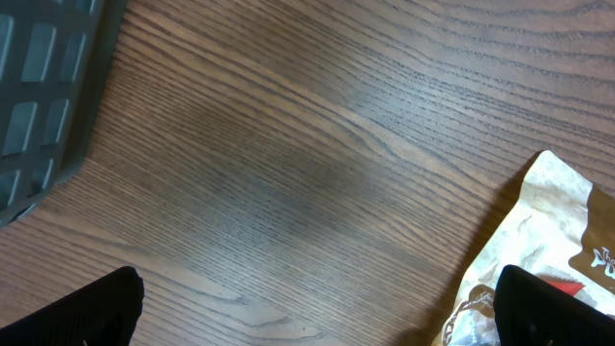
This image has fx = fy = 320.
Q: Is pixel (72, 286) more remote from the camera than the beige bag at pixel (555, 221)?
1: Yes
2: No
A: 1
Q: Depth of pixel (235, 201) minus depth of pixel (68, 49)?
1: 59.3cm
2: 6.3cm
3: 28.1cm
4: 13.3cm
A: 2
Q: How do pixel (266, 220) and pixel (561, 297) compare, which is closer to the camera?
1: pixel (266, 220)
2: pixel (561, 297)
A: 2
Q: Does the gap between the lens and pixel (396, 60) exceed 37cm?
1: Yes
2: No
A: 2
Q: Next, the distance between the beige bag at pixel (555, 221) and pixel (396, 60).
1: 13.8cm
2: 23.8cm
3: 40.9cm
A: 1
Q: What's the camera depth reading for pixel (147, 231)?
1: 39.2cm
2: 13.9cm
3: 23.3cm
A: 3
